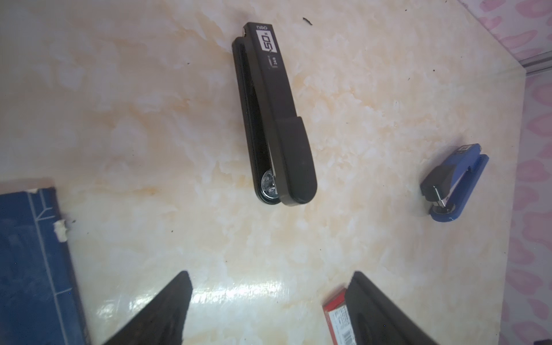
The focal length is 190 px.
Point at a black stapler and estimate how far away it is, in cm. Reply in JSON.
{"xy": [274, 119], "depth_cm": 15.0}
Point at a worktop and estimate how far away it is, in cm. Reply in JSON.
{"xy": [134, 119], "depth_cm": 15.5}
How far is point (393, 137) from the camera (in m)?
0.282
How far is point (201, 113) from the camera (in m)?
0.175
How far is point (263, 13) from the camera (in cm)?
19.6
